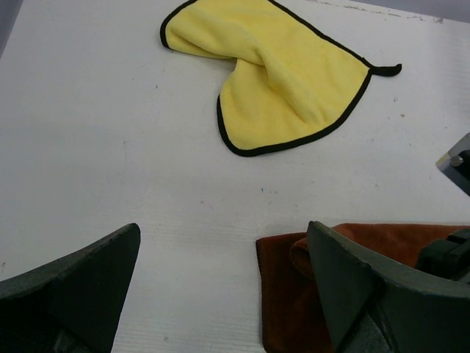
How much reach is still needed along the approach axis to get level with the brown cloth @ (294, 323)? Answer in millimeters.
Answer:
9 mm
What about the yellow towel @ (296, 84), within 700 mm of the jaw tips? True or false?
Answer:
true
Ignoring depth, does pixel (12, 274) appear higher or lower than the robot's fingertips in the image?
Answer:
lower
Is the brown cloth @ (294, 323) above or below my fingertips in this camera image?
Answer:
below
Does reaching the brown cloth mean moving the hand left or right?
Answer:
right
